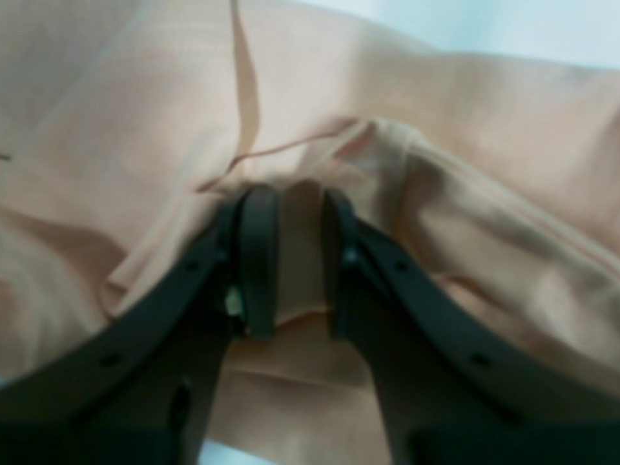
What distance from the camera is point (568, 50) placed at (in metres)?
0.125

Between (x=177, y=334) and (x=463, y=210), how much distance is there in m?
0.090

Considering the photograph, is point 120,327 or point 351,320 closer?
point 120,327

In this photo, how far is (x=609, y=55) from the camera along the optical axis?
0.125m

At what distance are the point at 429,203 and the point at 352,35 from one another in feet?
0.201

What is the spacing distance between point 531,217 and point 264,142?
0.088 meters

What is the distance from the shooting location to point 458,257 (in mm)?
111

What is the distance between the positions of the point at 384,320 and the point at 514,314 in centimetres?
5.8

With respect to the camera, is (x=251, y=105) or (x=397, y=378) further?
(x=251, y=105)

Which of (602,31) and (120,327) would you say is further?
(602,31)

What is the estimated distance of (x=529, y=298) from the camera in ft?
0.364

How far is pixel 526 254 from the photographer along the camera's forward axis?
4.40 inches

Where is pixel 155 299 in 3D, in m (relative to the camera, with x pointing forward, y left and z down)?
(0.072, 0.032, 0.014)

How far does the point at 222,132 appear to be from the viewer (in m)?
0.115

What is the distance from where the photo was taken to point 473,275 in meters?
0.111

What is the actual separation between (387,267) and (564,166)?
0.076 metres

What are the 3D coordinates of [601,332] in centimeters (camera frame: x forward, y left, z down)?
(11.0, -8.9, 3.1)

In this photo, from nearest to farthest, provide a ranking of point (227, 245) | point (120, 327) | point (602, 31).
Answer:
point (120, 327)
point (227, 245)
point (602, 31)

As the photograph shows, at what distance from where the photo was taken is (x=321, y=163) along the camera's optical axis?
0.117 metres

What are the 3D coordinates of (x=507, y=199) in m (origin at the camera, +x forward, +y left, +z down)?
(0.113, -0.061, -0.010)

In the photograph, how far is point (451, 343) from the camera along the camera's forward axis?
2.40 inches

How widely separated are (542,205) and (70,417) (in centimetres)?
13.0

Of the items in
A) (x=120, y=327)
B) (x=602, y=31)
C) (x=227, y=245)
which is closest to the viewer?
(x=120, y=327)
